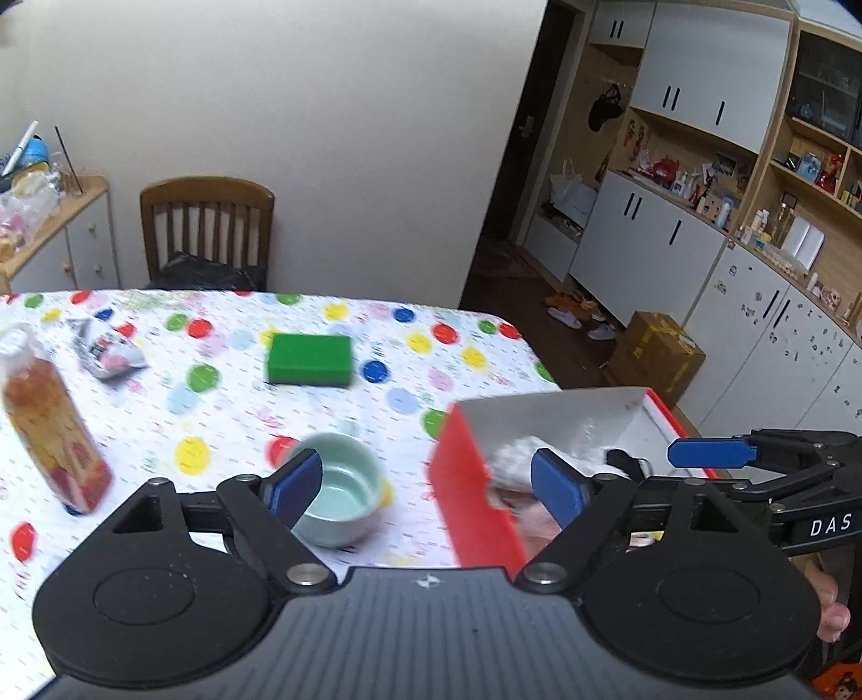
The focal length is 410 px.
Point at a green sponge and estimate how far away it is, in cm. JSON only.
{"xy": [321, 361], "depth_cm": 45.9}
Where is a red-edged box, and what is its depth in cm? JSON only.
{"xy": [630, 419], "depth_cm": 46.0}
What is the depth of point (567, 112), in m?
2.385
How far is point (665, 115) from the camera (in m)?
1.607
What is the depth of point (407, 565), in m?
0.319
